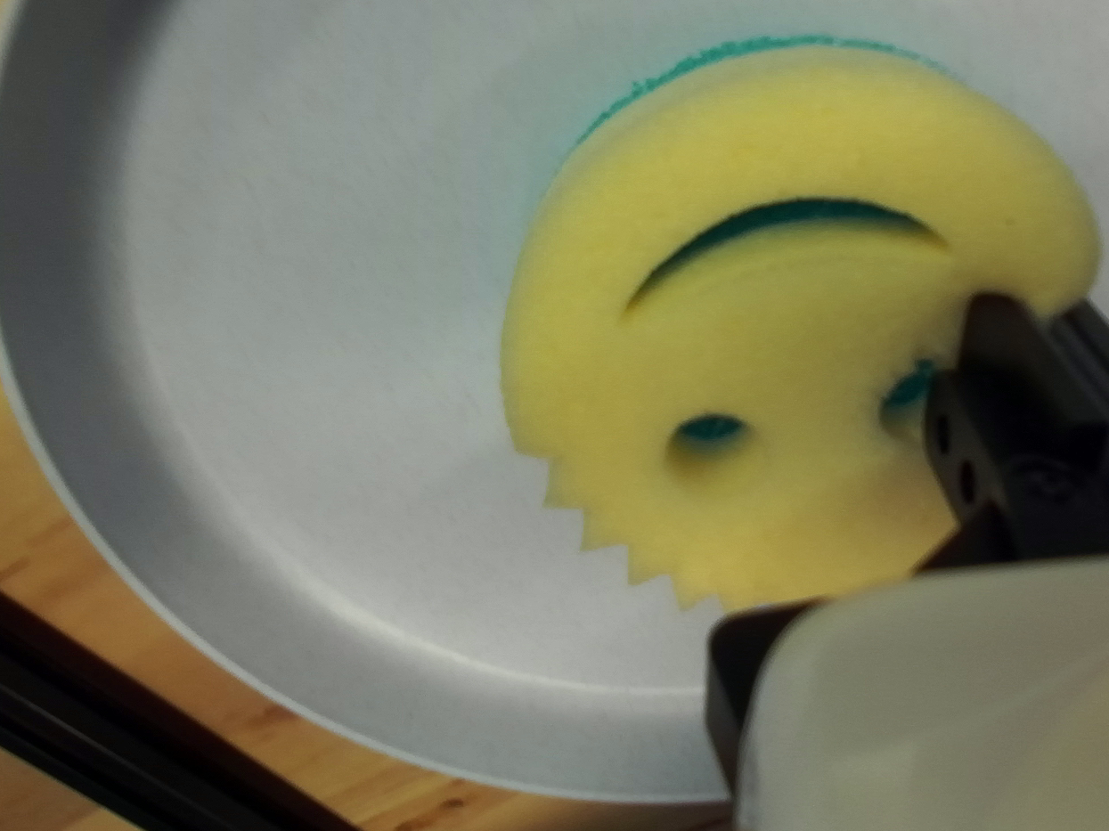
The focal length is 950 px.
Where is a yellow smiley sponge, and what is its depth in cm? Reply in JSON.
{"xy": [785, 211], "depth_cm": 14.7}
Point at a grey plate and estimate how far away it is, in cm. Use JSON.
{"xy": [304, 81], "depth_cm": 16.6}
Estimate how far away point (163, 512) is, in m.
0.202
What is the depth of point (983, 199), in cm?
13.8
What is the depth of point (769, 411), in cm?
16.0
